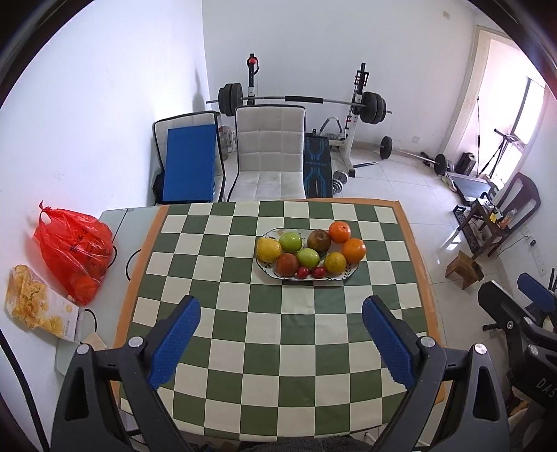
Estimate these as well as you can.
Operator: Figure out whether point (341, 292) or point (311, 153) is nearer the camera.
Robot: In the comparison between point (311, 153) and point (341, 292), the closer to the camera is point (341, 292).
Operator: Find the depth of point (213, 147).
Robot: The estimated depth of point (213, 147) from the camera is 104.2 centimetres.
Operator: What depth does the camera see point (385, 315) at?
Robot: Measured from the camera, point (385, 315) is 8.9 centimetres away.
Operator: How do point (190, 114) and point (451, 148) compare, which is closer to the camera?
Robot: Depth-wise, of point (190, 114) and point (451, 148), the nearer is point (190, 114).
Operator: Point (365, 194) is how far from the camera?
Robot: The range from the camera to point (365, 194) is 183.0 centimetres.
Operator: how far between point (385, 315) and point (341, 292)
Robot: A straight line from point (385, 315) to point (341, 292) would be 45.1 centimetres long.
